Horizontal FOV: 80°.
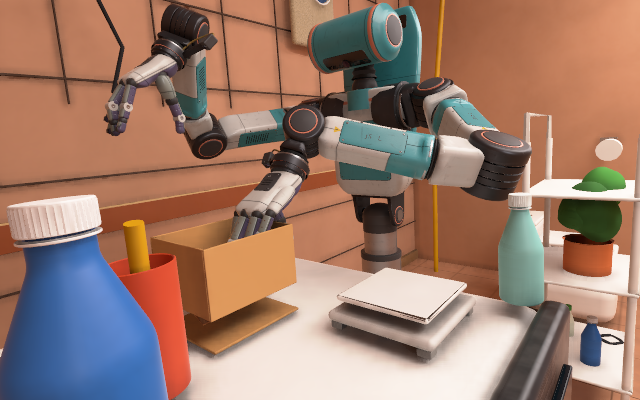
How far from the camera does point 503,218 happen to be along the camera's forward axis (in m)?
2.905

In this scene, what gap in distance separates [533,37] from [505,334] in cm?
275.8

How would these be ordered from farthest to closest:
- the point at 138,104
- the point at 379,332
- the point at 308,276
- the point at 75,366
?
the point at 138,104
the point at 308,276
the point at 379,332
the point at 75,366

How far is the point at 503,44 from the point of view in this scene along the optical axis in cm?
271.7

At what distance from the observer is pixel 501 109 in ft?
9.164

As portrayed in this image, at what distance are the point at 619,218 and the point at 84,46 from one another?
1.981 metres

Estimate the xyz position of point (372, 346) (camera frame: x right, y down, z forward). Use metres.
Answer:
(0.065, 0.181, 0.469)

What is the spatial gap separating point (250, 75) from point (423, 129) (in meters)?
1.782

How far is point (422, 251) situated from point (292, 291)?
2.910 meters

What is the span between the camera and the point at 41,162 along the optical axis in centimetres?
125.7

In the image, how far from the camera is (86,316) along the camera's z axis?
0.597 ft

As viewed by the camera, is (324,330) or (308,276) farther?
(308,276)

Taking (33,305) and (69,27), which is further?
(69,27)

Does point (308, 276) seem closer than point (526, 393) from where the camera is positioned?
No

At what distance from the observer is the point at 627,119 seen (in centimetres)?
234.8

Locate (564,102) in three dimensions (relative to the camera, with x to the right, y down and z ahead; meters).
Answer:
(1.635, -0.652, 2.540)

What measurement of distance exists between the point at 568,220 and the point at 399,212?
0.752 metres

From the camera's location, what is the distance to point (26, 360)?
0.563 ft

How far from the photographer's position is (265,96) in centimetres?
198.5

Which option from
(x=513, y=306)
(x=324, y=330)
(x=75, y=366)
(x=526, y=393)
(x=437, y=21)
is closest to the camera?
(x=75, y=366)

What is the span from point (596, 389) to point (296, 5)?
2.266m

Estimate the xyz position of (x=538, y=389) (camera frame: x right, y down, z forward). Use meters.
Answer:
(0.205, 0.177, 0.356)

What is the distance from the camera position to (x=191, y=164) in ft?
5.506
